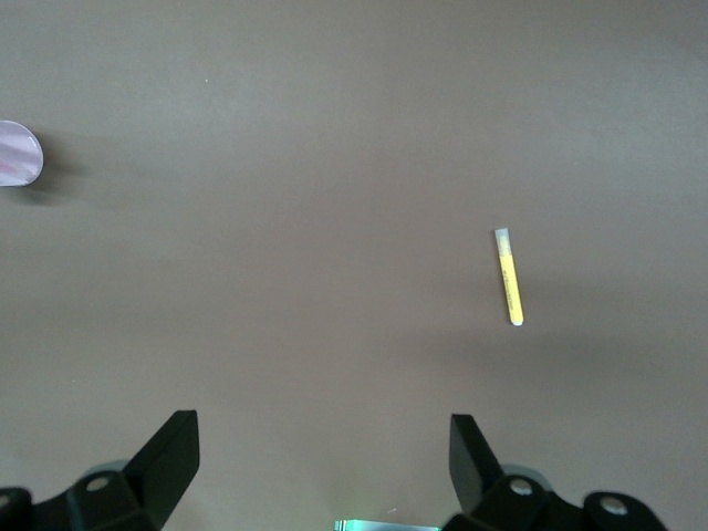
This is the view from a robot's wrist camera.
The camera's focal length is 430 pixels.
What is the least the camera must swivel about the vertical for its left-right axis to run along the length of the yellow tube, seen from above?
75°
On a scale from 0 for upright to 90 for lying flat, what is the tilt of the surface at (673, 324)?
90°
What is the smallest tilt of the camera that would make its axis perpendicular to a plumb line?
77°
